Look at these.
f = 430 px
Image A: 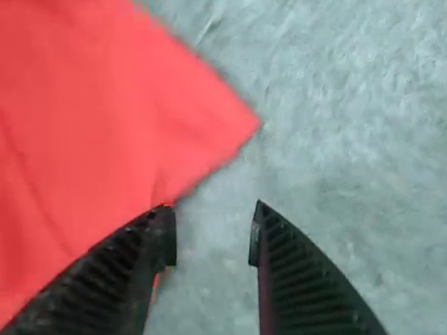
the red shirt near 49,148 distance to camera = 17.8 cm.
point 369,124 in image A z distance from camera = 18.3 cm.
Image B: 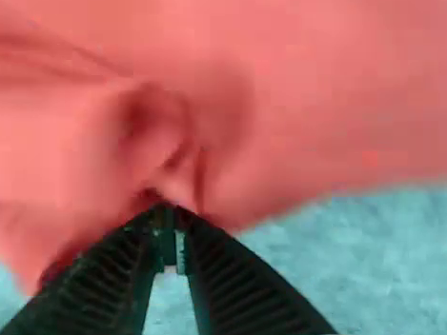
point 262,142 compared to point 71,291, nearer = Point 71,291.
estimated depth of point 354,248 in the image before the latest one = 19.7 cm.
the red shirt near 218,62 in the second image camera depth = 13.4 cm.
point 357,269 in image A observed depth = 19.9 cm.
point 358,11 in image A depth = 17.0 cm.
